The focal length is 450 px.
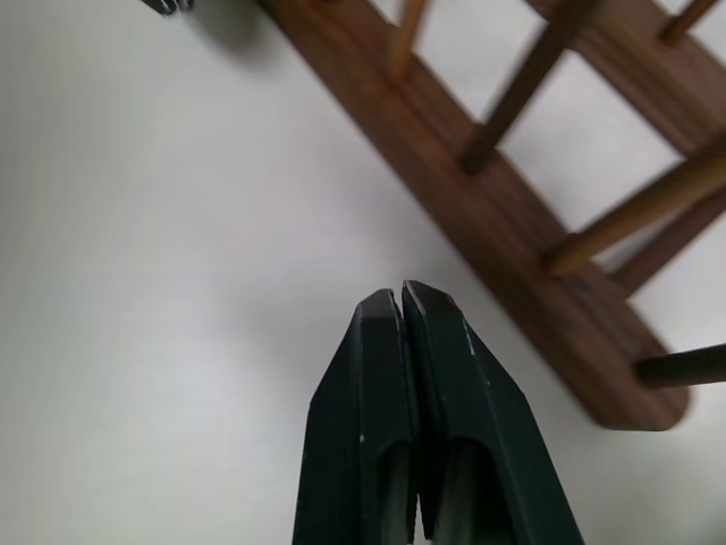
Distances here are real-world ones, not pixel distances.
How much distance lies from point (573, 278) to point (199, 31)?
0.511 ft

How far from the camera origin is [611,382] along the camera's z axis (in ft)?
0.39

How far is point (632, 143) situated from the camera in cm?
17.0

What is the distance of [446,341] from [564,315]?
6.8 cm

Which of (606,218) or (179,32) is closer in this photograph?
(606,218)

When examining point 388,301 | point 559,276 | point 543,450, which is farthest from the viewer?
point 559,276

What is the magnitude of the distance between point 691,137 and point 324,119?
0.456 feet

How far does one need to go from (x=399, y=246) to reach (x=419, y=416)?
85 millimetres

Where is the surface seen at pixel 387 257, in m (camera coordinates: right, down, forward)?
(0.010, -0.005, 0.144)

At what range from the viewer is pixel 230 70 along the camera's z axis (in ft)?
0.53

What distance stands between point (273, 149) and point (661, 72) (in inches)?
5.91

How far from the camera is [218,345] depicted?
0.13 m

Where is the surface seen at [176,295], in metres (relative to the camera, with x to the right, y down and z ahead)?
(-0.053, 0.007, 0.132)

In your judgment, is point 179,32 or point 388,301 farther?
point 179,32

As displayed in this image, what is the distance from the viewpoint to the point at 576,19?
84 millimetres

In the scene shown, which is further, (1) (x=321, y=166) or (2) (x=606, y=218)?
(1) (x=321, y=166)

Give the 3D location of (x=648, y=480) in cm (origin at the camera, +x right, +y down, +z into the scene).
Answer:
(8.5, 6.0, 12.9)

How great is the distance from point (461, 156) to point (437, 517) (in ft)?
0.32

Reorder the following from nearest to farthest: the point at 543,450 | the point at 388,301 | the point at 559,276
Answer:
the point at 543,450 < the point at 388,301 < the point at 559,276

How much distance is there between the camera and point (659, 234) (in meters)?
0.15

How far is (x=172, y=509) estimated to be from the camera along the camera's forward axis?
11.4 cm

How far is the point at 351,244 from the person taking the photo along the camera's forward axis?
0.474 ft

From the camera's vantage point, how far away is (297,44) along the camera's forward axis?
16.3 cm
